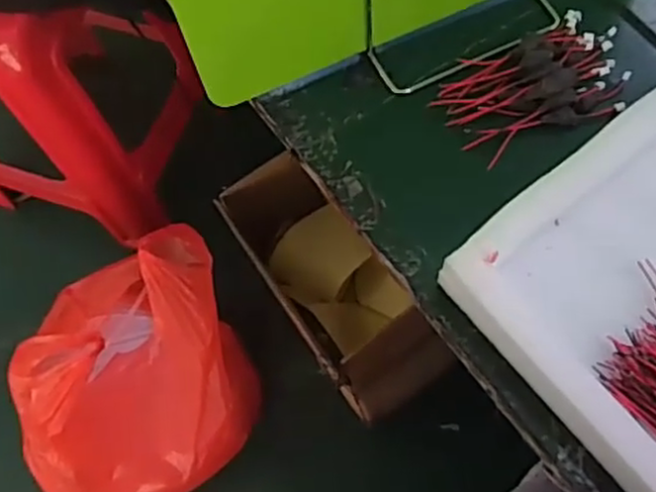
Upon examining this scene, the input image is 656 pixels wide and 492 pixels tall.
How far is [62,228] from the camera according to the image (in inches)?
52.32

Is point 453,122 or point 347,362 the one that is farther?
point 347,362

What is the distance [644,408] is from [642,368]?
0.02 metres

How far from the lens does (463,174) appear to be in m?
0.50

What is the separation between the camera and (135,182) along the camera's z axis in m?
1.20

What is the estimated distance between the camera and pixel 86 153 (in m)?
1.10

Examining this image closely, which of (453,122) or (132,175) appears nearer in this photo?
(453,122)

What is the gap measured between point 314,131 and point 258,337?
67.5 cm

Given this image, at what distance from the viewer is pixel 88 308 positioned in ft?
3.58

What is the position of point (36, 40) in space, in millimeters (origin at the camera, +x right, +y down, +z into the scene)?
(-379, -269, 956)

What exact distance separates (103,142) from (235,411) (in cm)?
45.9

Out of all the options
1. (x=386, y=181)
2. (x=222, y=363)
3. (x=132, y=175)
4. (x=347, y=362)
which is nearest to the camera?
(x=386, y=181)

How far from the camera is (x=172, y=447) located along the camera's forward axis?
1.00m

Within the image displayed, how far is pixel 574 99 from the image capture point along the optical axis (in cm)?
50.3

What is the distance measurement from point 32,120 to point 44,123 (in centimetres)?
1.7

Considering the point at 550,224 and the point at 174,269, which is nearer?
the point at 550,224

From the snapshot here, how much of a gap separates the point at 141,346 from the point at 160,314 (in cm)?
5.1

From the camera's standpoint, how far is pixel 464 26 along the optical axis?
54.5cm

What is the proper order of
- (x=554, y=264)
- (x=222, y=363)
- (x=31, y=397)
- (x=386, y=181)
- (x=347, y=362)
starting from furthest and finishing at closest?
(x=222, y=363) > (x=31, y=397) > (x=347, y=362) > (x=386, y=181) > (x=554, y=264)

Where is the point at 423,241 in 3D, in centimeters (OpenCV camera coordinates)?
(6.7, -0.3, 48.2)

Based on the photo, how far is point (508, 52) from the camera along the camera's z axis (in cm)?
51.9

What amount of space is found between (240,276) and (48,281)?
394mm

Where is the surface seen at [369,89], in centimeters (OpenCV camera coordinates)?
(3.3, -11.8, 53.4)
